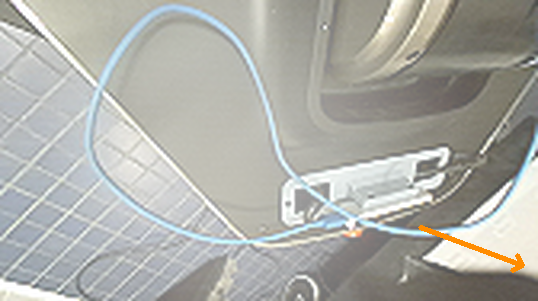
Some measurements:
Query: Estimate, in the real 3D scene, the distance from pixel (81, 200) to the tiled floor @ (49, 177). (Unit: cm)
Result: About 6.9 centimetres
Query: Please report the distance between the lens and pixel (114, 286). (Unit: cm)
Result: About 67.4 centimetres
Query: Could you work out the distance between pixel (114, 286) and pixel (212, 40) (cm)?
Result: About 69.3 centimetres
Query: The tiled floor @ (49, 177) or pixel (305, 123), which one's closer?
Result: Pixel (305, 123)
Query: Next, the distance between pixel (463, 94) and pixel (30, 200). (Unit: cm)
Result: About 67.5 centimetres
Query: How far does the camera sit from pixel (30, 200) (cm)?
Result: About 51.0 centimetres
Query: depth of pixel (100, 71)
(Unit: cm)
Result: About 17.8 centimetres
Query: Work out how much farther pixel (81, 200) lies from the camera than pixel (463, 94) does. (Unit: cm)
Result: About 25.1 centimetres
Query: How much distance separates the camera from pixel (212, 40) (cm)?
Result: About 19.7 centimetres
